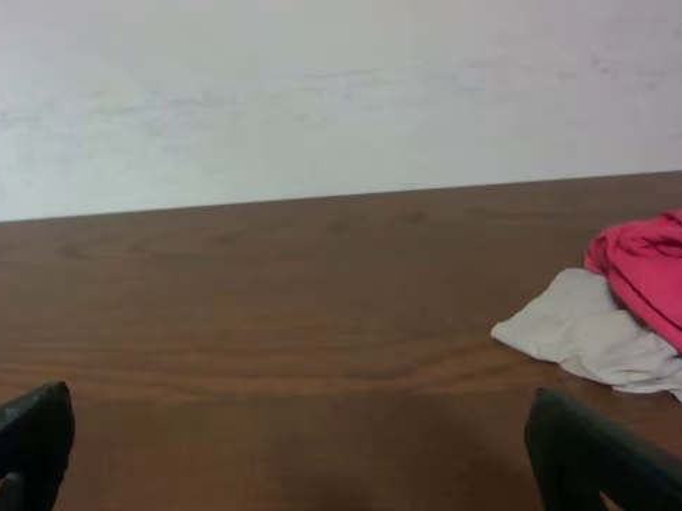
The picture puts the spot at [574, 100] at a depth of 571 mm.
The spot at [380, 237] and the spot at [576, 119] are 290 mm apart.
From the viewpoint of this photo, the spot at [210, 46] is 526 mm away.
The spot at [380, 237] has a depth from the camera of 516 mm.
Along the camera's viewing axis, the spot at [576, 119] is 583 mm out.
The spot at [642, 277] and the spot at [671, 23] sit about 355 mm from each other.
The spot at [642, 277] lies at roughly 351 mm from the camera.
